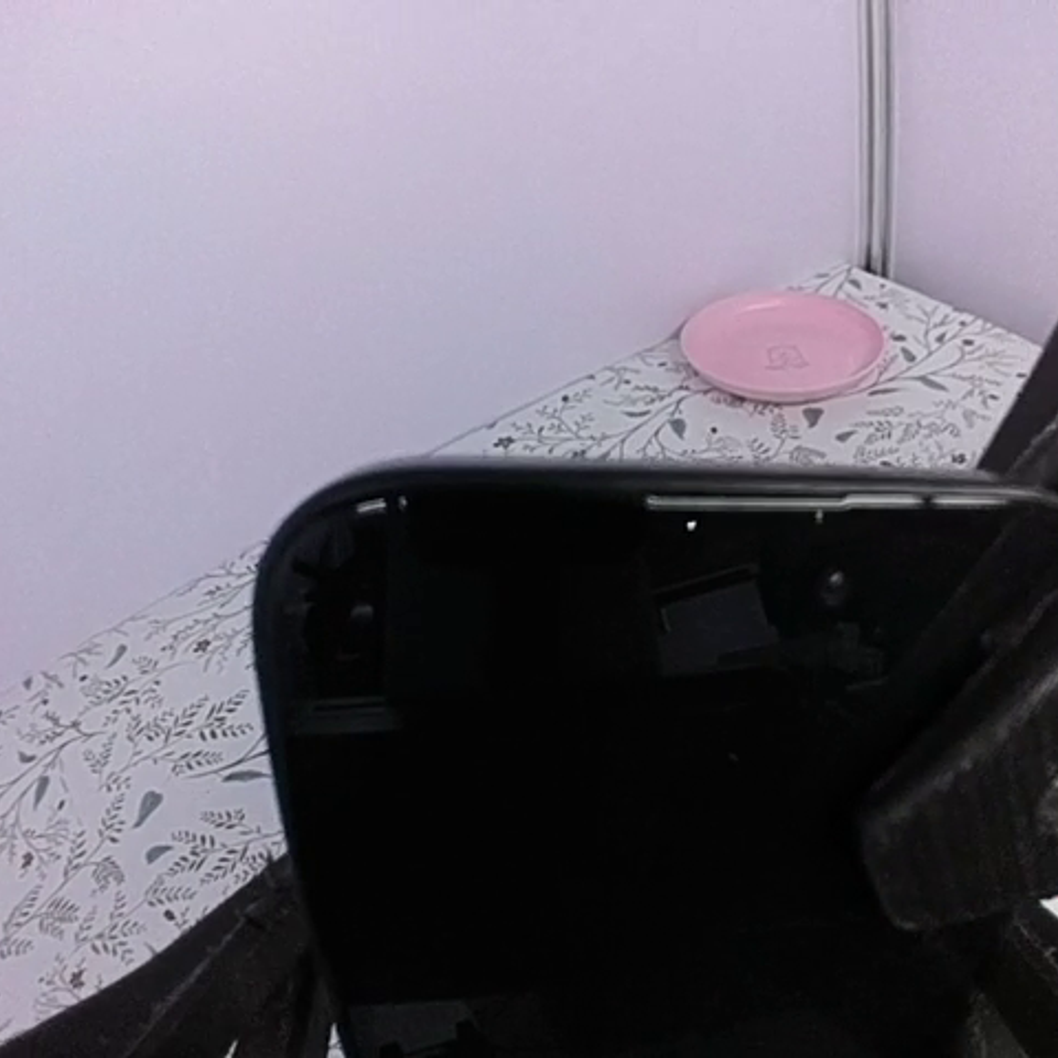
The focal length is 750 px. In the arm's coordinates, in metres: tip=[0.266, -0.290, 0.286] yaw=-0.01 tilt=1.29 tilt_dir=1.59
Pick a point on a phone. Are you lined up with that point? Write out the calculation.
Phone: pixel (576, 699)
Where the gripper would land if it went straight down: (628, 898)
Gap right in the picture ~ 0.001 m
Gap up in the picture ~ -0.004 m
Picture right, in the arm's axes = (cos(yaw), sin(yaw)) = (cos(-0.01), sin(-0.01)) = (1.000, -0.010)
Picture up, in the arm's axes = (-sin(yaw), cos(yaw)) = (0.010, 1.000)
Move = gap right * picture right + gap up * picture up = 0.001 * (1.000, -0.010) + (-0.004) * (0.010, 1.000) = (0.001, -0.004) m
Target = tip + move = (0.266, -0.290) + (0.001, -0.004) = (0.267, -0.294) m
Length of the move = sqrt(0.001**2 + (-0.004)**2) = 0.004 m
Lined up (within 0.02 m)? 0.004 < 0.02, so yes
